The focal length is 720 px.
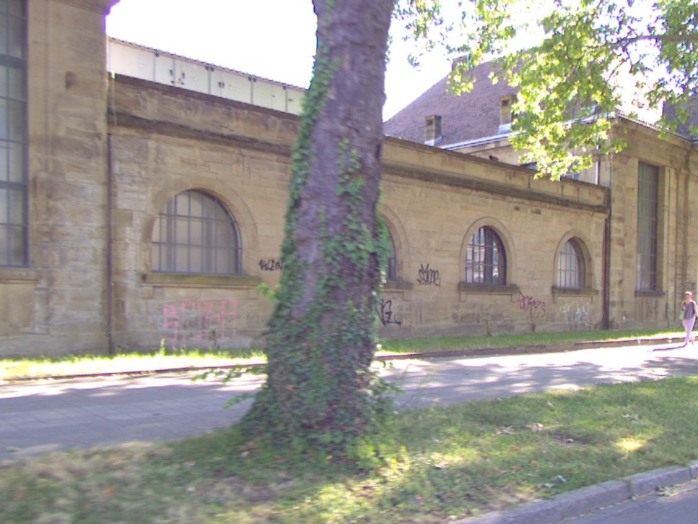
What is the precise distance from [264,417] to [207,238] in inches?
434

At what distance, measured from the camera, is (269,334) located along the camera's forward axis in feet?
20.2

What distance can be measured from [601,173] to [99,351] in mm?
20886

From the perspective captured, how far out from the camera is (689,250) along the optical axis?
1249 inches

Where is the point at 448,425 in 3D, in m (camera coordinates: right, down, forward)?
(1.10, 1.73, 7.74)

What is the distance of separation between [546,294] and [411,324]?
6850 mm

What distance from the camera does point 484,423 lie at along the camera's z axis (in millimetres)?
8167

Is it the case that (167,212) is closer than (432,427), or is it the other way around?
(432,427)

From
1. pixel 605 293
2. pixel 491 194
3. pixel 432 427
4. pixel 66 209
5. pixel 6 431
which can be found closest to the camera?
pixel 6 431

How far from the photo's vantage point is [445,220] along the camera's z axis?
69.9 ft

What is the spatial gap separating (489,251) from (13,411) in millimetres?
20123

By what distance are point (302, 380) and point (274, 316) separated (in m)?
0.64

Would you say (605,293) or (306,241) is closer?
(306,241)

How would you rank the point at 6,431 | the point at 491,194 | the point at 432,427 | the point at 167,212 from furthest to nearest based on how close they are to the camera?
the point at 491,194, the point at 167,212, the point at 432,427, the point at 6,431

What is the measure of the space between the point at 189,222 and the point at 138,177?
1.65m

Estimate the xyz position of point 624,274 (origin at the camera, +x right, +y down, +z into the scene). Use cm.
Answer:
(1086, 49, 2803)

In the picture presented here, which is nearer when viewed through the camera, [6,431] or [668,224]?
[6,431]

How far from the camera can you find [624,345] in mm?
20585

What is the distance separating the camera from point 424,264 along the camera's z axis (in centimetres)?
2062

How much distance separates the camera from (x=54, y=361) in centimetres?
1155

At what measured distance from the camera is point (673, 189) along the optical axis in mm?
31071

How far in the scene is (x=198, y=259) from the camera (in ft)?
53.2

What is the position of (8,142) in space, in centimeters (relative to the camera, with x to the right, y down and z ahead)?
(-637, -213, 1371)
